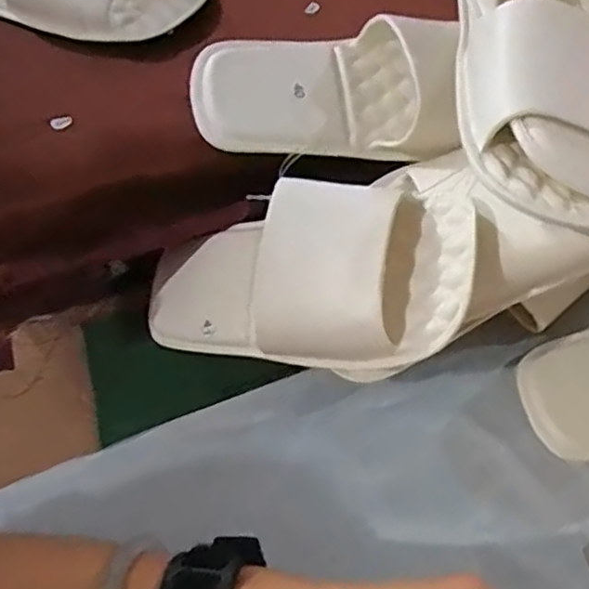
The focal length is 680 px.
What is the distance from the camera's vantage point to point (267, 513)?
416 mm

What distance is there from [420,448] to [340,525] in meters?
0.067

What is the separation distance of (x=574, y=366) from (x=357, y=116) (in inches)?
8.39

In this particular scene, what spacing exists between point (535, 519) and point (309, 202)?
0.225 metres

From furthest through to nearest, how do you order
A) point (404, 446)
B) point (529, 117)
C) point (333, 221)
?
1. point (404, 446)
2. point (333, 221)
3. point (529, 117)

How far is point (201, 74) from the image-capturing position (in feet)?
1.385

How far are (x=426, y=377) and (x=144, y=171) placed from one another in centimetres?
22.4

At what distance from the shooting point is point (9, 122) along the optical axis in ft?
1.552

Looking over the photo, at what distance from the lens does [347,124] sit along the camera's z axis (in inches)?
16.75

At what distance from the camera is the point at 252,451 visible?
16.90 inches

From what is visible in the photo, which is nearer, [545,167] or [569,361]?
[545,167]

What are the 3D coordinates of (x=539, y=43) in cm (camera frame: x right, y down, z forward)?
(13.1, -13.5, 34.7)

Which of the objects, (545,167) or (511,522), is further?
(511,522)

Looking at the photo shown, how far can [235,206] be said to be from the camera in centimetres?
43.8

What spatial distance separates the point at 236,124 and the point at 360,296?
0.142 meters

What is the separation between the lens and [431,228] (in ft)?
1.211

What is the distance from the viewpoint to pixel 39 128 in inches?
17.68

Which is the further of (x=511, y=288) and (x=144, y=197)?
(x=144, y=197)

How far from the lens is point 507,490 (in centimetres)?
40.7

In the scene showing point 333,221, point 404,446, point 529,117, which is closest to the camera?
point 529,117

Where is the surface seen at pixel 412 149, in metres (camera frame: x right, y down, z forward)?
(0.072, -0.088, 0.402)

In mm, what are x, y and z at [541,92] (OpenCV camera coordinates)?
(133, -109, 349)

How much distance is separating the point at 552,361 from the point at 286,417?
0.174m
